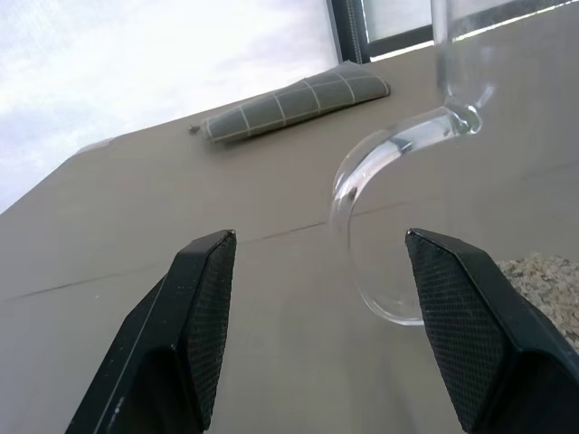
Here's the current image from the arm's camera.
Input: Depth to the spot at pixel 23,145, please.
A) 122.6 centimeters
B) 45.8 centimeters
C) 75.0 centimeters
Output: C) 75.0 centimeters
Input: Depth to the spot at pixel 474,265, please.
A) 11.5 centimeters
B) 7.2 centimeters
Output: B) 7.2 centimeters
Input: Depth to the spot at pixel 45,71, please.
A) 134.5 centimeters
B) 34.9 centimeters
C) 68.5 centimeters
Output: C) 68.5 centimeters
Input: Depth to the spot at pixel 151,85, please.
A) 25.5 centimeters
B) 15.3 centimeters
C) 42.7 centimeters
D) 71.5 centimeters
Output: D) 71.5 centimeters
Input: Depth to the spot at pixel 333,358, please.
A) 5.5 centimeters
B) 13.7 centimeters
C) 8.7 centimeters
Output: B) 13.7 centimeters
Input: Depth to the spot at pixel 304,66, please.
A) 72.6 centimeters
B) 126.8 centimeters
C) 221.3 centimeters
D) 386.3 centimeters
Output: A) 72.6 centimeters
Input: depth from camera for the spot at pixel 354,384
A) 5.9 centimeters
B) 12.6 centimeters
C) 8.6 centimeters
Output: B) 12.6 centimeters
